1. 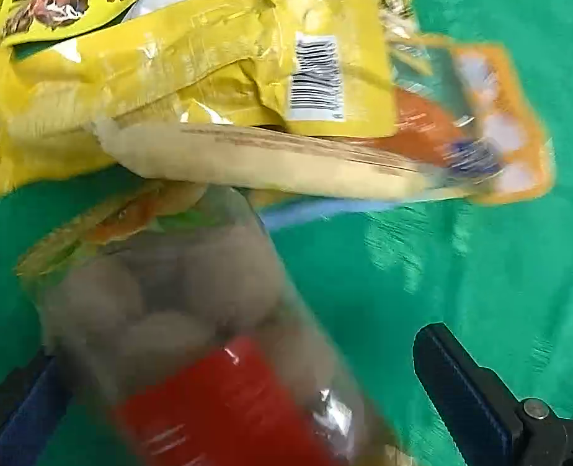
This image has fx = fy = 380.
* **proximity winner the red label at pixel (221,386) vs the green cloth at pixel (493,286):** the red label
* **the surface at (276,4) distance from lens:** 0.12 m
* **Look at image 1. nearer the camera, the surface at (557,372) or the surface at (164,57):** the surface at (164,57)
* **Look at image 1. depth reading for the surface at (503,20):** 0.23 m
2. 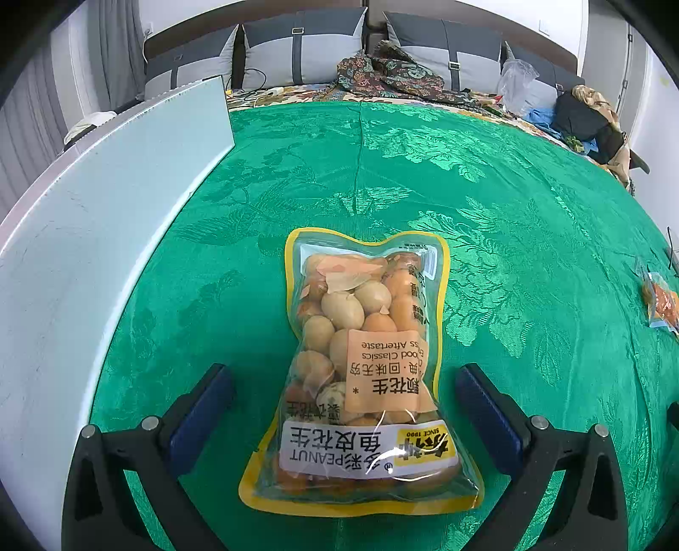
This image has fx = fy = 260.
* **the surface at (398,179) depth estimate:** 0.21 m
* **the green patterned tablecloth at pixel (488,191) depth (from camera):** 0.21 m
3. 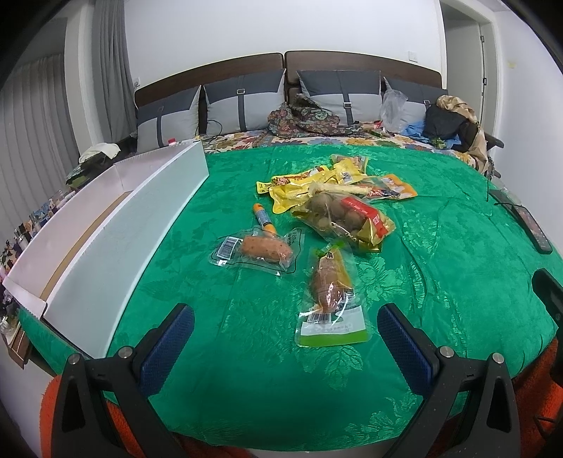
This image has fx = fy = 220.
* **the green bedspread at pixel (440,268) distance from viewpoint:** 0.23 m
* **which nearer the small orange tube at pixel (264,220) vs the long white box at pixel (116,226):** the long white box
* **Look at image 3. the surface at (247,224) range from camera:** 0.34 m
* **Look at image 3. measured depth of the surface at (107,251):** 0.20 m
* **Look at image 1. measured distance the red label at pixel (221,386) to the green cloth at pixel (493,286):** 0.15 m
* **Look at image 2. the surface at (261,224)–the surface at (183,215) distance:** 0.08 m
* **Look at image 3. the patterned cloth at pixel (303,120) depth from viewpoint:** 1.15 m
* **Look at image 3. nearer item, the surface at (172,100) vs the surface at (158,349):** the surface at (158,349)
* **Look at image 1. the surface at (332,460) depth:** 0.08 m
